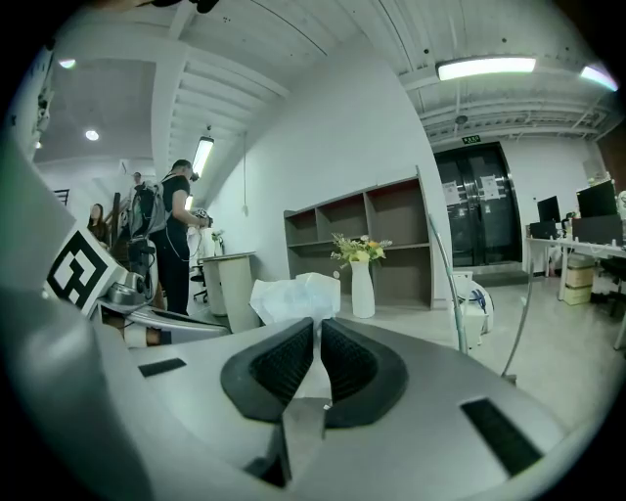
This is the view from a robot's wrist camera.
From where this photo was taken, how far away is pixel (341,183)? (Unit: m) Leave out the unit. 0.881
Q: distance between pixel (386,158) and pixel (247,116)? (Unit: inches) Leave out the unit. 86.6
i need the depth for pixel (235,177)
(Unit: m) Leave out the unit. 2.119
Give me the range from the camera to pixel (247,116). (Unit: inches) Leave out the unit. 63.9
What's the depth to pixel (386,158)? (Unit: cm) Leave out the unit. 68.1
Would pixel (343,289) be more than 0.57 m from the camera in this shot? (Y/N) Y.
